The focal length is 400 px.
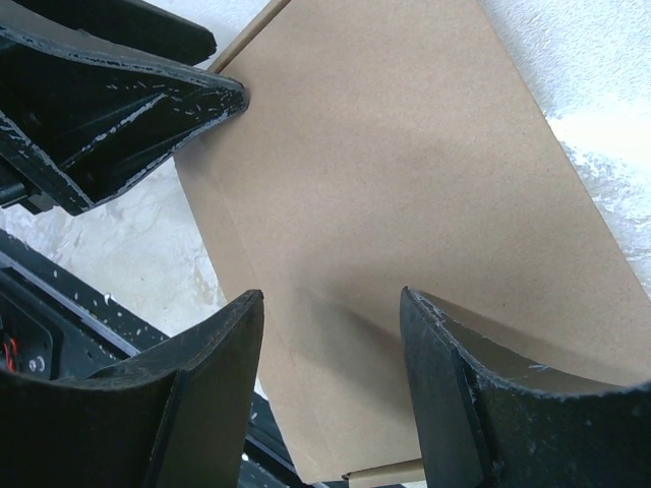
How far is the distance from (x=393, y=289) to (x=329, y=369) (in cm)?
4.7

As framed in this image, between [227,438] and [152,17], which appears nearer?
[227,438]

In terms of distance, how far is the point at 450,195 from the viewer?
139 millimetres

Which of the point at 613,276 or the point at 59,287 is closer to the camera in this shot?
the point at 613,276

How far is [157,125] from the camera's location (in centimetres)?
16.1

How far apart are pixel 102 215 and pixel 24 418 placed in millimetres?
302

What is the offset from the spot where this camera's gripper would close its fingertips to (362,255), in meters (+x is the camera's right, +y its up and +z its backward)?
(0.013, 0.016, -0.009)

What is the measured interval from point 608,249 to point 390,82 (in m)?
0.09

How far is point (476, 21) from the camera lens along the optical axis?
12.9cm

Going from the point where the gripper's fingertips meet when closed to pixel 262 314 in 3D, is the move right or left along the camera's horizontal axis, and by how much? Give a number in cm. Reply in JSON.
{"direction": "left", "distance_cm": 2.5}

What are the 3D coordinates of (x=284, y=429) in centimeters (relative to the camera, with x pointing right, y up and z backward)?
(-2.3, -8.4, -18.7)

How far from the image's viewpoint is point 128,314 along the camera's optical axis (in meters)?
0.30

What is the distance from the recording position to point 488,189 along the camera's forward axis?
132 millimetres

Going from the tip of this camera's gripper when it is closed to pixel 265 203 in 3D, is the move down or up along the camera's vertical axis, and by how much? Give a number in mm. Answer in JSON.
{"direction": "up", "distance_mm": 39}

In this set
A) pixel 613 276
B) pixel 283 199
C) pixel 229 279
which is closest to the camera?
pixel 613 276

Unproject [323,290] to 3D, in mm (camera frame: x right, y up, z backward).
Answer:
(-4, -17, -168)

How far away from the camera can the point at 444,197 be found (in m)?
0.14

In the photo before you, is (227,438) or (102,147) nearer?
(227,438)

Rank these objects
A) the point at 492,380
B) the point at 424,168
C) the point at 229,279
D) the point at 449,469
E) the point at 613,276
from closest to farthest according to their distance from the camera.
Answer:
the point at 492,380 → the point at 449,469 → the point at 613,276 → the point at 424,168 → the point at 229,279

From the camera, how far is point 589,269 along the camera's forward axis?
0.12 m

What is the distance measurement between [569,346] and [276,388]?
123 mm

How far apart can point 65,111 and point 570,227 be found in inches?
6.79

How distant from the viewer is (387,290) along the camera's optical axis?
0.15m

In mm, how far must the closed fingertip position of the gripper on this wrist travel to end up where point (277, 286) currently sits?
40

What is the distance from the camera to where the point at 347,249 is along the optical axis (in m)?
0.16

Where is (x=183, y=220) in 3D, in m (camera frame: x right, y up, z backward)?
(-0.096, 0.019, -0.256)

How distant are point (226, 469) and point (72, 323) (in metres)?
0.30
